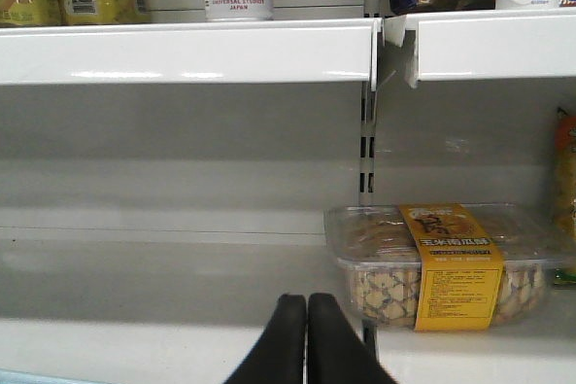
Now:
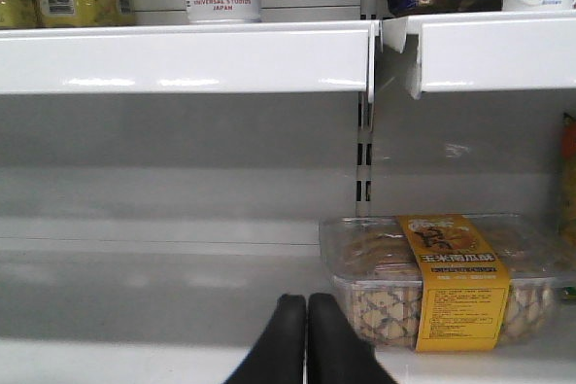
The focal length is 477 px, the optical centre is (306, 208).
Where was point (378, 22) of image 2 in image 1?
[380, 20]
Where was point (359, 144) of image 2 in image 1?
[363, 137]
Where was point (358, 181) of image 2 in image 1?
[362, 173]
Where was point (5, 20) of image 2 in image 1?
[34, 19]
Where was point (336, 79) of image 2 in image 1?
[343, 70]
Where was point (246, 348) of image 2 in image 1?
[255, 327]
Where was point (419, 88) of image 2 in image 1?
[416, 78]
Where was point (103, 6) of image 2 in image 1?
[122, 5]
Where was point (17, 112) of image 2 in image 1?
[37, 106]
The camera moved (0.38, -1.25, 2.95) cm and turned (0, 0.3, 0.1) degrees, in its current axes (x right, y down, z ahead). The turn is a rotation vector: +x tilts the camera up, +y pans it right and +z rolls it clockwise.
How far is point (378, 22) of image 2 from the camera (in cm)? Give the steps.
Same point in image 1: (380, 20)
Lens distortion: small
With the camera's turn undone = (380, 20) rotated by (0, -0.3, -0.1) degrees = (377, 20)
Shift in y = 20 - 22 = -2 px, too small to triangulate
Depth ≈ 22.9 cm
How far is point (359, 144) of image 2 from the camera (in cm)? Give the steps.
Same point in image 1: (363, 137)
Lens distortion: small
With the camera's turn undone = (363, 137) rotated by (0, -0.3, -0.1) degrees = (360, 137)
Shift in y = 137 - 144 = -7 px, too small to triangulate
Depth ≈ 59.5 cm
